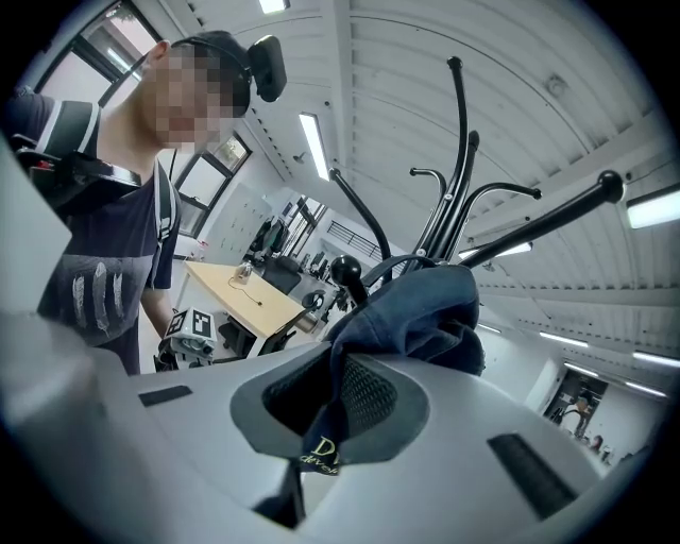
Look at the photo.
pixel of the ball-tipped hook: 345,271
